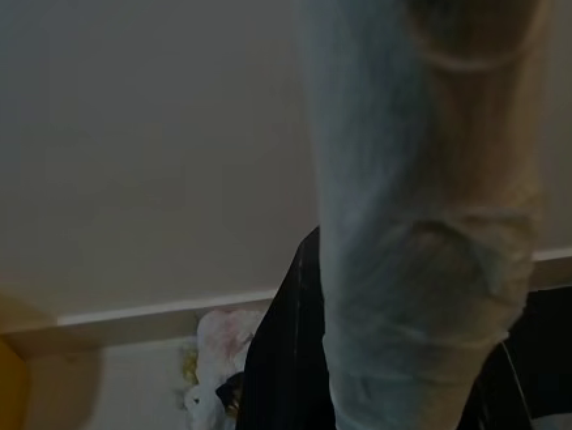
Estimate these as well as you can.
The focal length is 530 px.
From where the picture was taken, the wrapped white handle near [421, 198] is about 2.0 in away.
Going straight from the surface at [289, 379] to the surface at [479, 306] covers 1.0 in.
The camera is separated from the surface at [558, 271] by 30.1 in.
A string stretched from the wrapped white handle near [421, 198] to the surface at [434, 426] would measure 1.1 in.
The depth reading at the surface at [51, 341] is 34.6 in.
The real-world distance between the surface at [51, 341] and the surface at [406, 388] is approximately 36.1 in.
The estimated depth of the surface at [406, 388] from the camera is 2.4 in.
